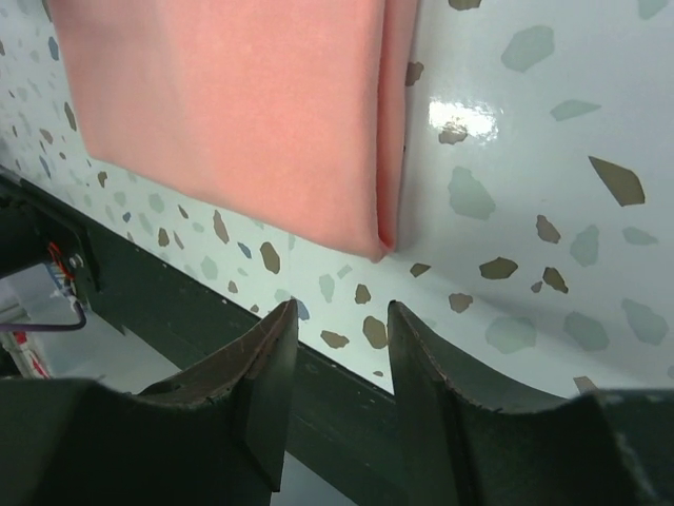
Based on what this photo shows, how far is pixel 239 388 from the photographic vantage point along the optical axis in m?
0.071

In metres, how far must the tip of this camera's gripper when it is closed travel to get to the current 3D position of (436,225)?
0.048

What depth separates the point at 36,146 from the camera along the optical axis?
360mm

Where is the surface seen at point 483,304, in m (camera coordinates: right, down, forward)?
(0.053, 0.017, 0.159)

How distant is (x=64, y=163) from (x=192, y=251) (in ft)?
0.539

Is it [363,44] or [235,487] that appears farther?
[363,44]

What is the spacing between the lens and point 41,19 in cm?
26.4

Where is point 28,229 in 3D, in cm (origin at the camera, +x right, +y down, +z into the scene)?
(-30.4, -2.9, 39.3)

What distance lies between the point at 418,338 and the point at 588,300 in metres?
0.070

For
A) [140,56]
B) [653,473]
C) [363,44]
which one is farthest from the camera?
[140,56]

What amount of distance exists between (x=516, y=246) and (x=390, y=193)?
48 mm

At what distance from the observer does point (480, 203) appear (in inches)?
5.61

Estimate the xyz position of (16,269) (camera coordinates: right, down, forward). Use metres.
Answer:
(-0.319, 0.009, 0.396)

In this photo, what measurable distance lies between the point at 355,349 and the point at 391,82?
0.441 feet

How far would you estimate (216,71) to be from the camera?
16.0 centimetres

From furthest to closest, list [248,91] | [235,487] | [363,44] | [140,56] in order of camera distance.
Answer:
[140,56] → [248,91] → [363,44] → [235,487]

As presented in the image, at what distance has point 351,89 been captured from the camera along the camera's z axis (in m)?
0.129

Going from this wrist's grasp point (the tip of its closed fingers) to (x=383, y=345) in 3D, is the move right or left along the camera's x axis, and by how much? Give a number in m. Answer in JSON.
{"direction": "right", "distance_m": 0.020}

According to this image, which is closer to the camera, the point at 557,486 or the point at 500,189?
the point at 557,486

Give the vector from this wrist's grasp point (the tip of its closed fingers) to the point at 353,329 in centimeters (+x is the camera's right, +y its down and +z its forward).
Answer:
(0.5, 1.8, 6.1)

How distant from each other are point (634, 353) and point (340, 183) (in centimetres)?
11.3

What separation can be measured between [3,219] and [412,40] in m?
0.423

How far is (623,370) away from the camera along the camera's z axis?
0.137 meters

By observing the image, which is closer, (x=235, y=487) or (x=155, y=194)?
(x=235, y=487)

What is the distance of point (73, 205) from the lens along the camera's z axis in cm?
36.8

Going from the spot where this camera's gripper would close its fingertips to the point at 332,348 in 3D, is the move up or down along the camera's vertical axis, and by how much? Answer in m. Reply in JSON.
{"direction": "down", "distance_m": 0.031}

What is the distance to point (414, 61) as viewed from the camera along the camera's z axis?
0.135 meters
